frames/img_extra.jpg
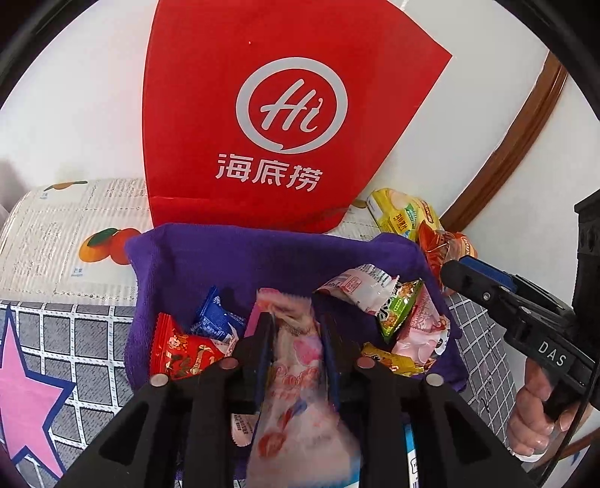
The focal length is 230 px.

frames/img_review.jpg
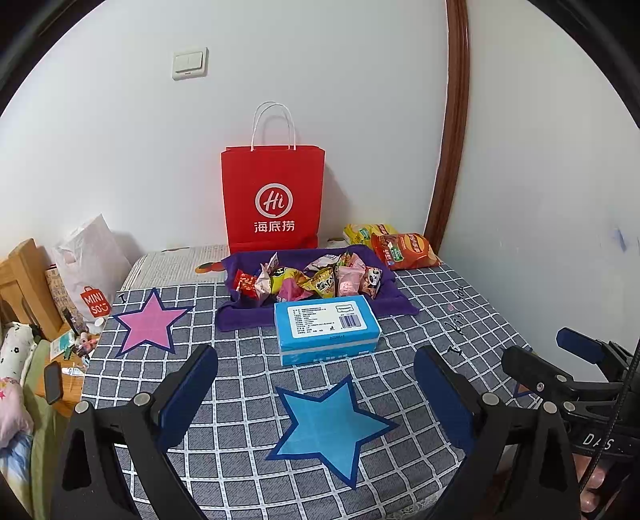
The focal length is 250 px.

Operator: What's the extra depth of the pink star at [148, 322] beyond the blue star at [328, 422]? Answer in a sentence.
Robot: The pink star at [148, 322] is farther from the camera than the blue star at [328, 422] by 4.3 inches.
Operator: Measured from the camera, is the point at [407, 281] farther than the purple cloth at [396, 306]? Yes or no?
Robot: Yes.
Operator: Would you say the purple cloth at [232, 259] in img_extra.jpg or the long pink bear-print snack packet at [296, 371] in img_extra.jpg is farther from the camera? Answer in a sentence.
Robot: Depth comparison of the purple cloth at [232, 259] in img_extra.jpg and the long pink bear-print snack packet at [296, 371] in img_extra.jpg: the farther is the purple cloth.
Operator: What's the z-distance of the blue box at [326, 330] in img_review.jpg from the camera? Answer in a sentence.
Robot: Measured from the camera, the blue box at [326, 330] in img_review.jpg is 13.9 inches away.
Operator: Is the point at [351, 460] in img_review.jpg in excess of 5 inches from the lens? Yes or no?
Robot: Yes.
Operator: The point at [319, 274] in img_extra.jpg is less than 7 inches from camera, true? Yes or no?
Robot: No.
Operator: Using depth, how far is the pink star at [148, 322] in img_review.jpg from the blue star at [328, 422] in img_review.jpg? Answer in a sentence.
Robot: The pink star at [148, 322] in img_review.jpg and the blue star at [328, 422] in img_review.jpg sit about 14.7 inches from each other.
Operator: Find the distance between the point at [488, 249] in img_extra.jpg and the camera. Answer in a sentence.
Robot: By my estimate, the point at [488, 249] in img_extra.jpg is 18.5 inches from the camera.
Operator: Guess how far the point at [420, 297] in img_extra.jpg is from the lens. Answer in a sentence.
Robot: Along the camera's viewing axis, the point at [420, 297] in img_extra.jpg is 8.6 inches out.
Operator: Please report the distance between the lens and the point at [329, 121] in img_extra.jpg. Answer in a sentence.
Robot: Along the camera's viewing axis, the point at [329, 121] in img_extra.jpg is 6.2 inches out.
